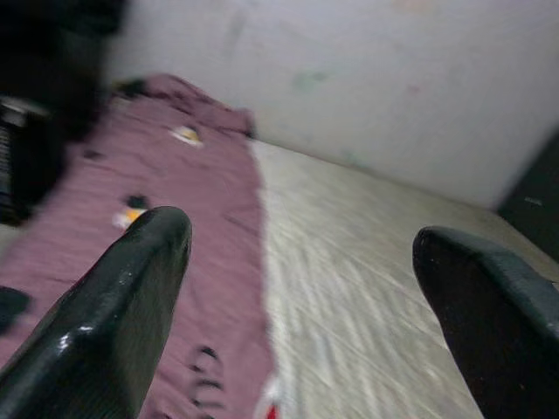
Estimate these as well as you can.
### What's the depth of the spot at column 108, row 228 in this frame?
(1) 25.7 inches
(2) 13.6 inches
1

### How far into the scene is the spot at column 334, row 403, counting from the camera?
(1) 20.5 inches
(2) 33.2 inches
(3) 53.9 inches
1

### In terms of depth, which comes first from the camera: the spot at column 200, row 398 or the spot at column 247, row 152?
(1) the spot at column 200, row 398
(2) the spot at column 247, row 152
1

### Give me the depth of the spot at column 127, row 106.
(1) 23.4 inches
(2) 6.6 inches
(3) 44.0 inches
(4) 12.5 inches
3

